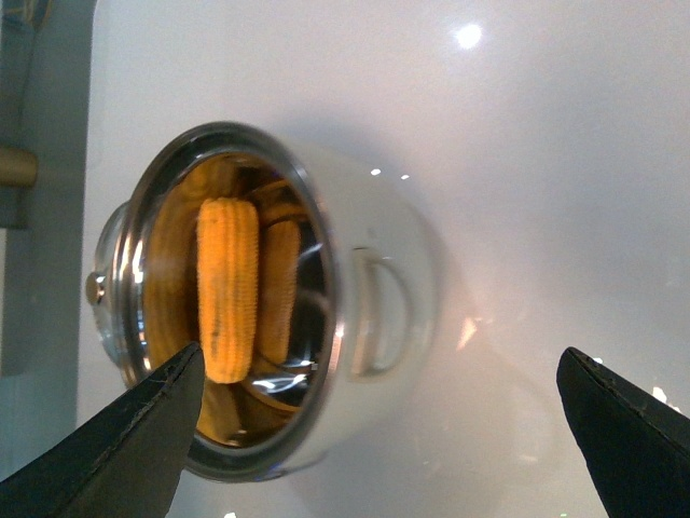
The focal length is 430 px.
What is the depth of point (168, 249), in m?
0.359
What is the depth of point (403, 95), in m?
0.372
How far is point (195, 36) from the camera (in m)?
0.542
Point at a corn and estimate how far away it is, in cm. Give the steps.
Pixel: (229, 221)
Edges: (228, 199), (228, 382)
Apparent size = 382 - 199 = 183 px
True size: about 14.7 cm
Distance = focal length * true size / apparent size = 430 * 14.7 / 183 = 34.5 cm
